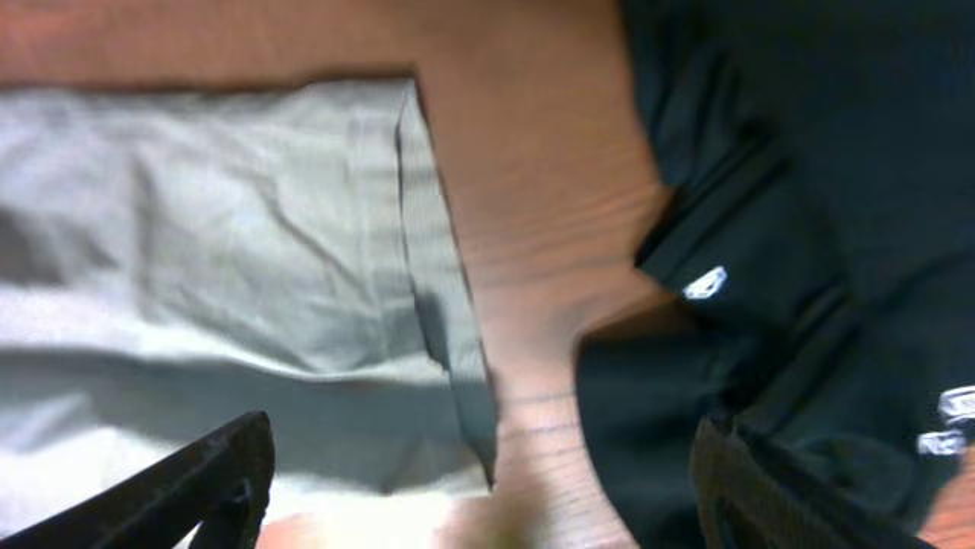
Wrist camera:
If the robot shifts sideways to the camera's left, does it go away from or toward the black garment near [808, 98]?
away from
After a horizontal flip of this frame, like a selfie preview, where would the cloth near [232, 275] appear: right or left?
right
